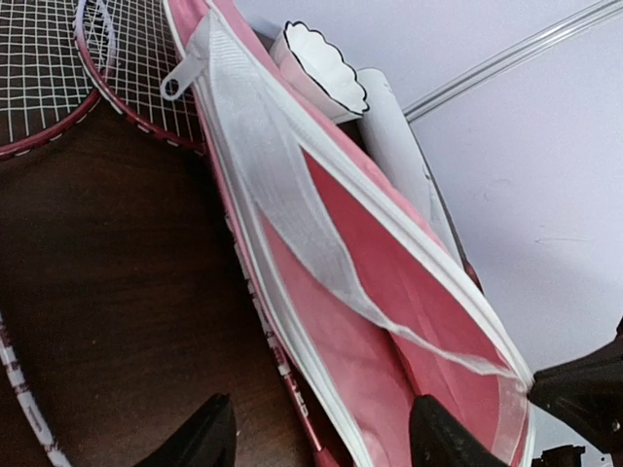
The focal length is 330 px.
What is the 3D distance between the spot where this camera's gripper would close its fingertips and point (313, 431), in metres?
0.10

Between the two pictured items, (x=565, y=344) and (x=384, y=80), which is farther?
(x=565, y=344)

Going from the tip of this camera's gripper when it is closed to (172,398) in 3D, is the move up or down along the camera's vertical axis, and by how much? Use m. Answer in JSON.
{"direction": "down", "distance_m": 0.023}

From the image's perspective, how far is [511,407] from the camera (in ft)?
0.48

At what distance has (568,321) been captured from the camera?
53.7 cm

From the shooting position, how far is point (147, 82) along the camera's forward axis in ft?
0.60

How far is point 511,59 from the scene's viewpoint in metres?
0.56

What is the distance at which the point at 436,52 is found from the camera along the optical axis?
52.6 cm

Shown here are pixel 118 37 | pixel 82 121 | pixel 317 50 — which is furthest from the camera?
pixel 317 50

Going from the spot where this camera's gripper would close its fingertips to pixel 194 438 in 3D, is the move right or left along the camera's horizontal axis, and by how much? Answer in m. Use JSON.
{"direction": "left", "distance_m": 0.032}

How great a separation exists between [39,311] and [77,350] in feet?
0.08

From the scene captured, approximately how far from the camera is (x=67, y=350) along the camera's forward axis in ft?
0.36

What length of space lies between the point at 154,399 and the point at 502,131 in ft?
2.45

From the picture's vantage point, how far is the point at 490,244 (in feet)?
2.11

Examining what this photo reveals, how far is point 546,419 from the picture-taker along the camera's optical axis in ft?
1.76

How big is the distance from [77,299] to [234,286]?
9.4cm

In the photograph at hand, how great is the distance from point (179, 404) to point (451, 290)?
138mm

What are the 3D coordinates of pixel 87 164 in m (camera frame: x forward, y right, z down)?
(0.144, -0.127, -0.043)

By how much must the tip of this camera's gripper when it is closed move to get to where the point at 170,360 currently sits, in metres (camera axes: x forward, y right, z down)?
(0.053, -0.076, 0.006)

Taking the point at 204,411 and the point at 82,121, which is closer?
the point at 204,411

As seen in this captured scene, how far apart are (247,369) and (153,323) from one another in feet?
0.20

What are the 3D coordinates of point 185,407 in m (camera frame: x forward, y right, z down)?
(0.141, -0.067, 0.082)

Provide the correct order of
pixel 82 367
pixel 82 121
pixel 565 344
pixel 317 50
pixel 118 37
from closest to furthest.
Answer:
pixel 82 367
pixel 82 121
pixel 118 37
pixel 317 50
pixel 565 344

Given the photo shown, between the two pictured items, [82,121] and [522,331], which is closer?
[82,121]

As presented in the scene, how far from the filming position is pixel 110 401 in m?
0.12

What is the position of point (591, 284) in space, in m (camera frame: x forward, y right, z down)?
(0.507, 0.553, 0.084)

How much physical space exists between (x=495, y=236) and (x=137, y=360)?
27.11 inches
